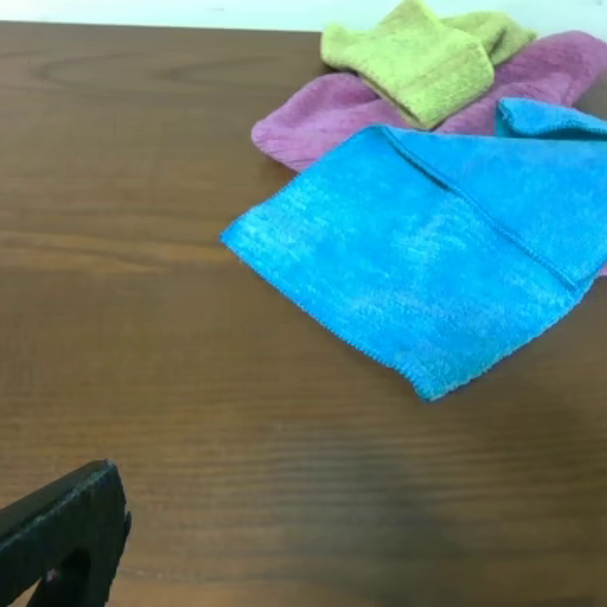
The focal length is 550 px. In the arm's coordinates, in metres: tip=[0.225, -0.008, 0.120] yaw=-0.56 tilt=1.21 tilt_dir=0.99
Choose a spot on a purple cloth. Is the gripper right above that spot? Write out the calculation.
Purple cloth: at (548, 75)
Going straight down, the gripper lands: below the image
Gap right in the image ≈ 0.135 m
Gap up in the image ≈ 0.395 m
Image right, in the arm's axes = (cos(yaw), sin(yaw)) = (cos(-0.56), sin(-0.56)) = (0.847, -0.531)
Image up, in the arm's axes = (-sin(yaw), cos(yaw)) = (0.531, 0.847)
Move = gap right × image right + gap up × image up = 0.135 × (0.847, -0.531) + 0.395 × (0.531, 0.847) = (0.324, 0.263) m
Target = tip + move = (0.225, -0.008) + (0.324, 0.263) = (0.549, 0.255) m
Length of the move = √(0.324² + 0.263²) = 0.417 m
Lined up (within 0.02 m)? 0.417 ≥ 0.02, so no
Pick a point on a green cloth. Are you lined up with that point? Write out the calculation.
Green cloth: at (425, 58)
Going straight down, the gripper lands: below the image
Gap right in the image ≈ 0.034 m
Gap up in the image ≈ 0.374 m
Image right, in the arm's axes = (cos(yaw), sin(yaw)) = (cos(-0.56), sin(-0.56)) = (0.847, -0.531)
Image up, in the arm's axes = (-sin(yaw), cos(yaw)) = (0.531, 0.847)
Move = gap right × image right + gap up × image up = 0.034 × (0.847, -0.531) + 0.374 × (0.531, 0.847) = (0.227, 0.299) m
Target = tip + move = (0.225, -0.008) + (0.227, 0.299) = (0.452, 0.291) m
Length of the move = √(0.227² + 0.299²) = 0.375 m
Lined up (within 0.02 m)? 0.375 ≥ 0.02, so no
